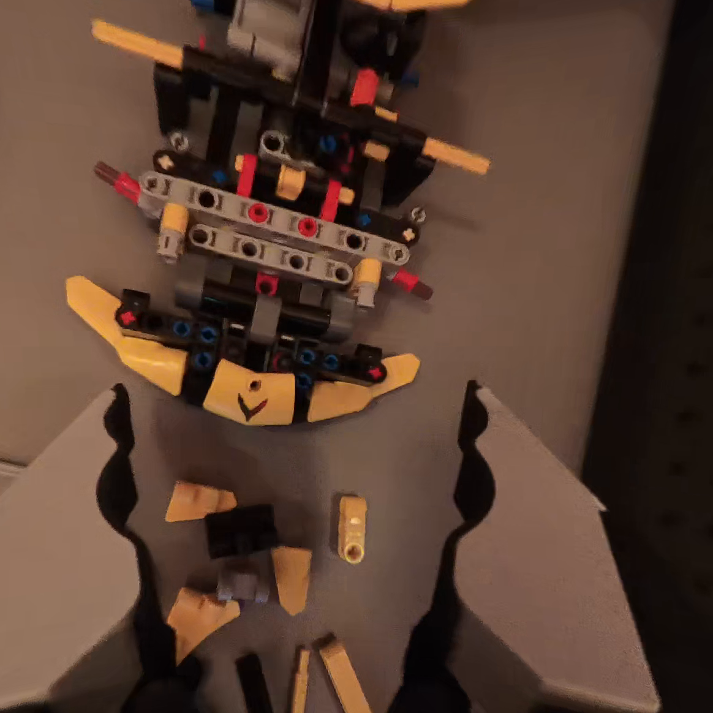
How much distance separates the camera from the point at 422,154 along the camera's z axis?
0.556 feet

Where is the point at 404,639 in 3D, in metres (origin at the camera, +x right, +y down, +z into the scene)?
(0.018, 0.109, 0.179)

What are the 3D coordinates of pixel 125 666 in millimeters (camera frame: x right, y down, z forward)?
(-32, 43, 59)

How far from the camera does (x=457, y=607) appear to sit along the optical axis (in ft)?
0.223

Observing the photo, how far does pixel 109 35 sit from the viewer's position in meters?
0.141

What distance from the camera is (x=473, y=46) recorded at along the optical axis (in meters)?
0.235

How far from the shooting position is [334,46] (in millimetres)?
167

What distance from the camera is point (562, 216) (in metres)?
0.237

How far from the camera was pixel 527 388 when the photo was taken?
0.216 meters

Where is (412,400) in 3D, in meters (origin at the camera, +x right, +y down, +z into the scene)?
(0.021, 0.019, 0.197)

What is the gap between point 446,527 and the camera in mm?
193

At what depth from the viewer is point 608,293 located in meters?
0.239

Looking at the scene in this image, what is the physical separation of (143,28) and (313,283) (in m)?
0.109
